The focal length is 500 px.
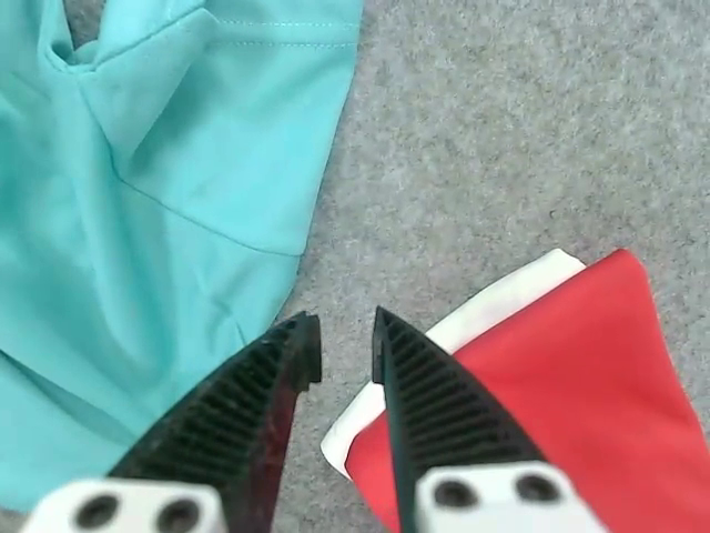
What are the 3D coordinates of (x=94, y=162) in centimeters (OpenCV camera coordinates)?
(-9.6, -3.7, 19.1)

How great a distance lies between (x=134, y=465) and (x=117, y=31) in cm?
14.9

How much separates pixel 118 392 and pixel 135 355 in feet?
0.062

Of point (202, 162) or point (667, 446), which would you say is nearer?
point (202, 162)

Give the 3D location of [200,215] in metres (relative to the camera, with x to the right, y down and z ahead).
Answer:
(-0.060, -0.018, 0.203)

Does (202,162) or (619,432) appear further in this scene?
(619,432)

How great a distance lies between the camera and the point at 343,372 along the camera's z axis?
0.764ft

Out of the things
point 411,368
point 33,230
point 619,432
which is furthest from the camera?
point 619,432

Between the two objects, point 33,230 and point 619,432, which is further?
point 619,432

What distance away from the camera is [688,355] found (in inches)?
10.50

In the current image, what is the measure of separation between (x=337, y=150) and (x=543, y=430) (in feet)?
0.492

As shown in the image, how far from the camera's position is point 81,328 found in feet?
0.680

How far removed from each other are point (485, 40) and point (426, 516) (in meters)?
0.187

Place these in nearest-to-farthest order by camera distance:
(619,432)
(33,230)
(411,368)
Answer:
(411,368) → (33,230) → (619,432)

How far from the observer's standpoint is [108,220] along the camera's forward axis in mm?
197

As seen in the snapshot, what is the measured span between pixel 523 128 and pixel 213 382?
0.173 metres

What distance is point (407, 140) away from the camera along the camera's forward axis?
21.0 cm

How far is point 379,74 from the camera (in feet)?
0.658

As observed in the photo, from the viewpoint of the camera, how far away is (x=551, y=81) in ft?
0.701

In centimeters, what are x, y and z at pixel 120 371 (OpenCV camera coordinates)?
(-9.7, 4.7, 21.5)

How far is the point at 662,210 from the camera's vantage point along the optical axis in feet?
0.788

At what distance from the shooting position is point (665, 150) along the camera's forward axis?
0.761 feet

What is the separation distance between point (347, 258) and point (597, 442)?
5.42 inches
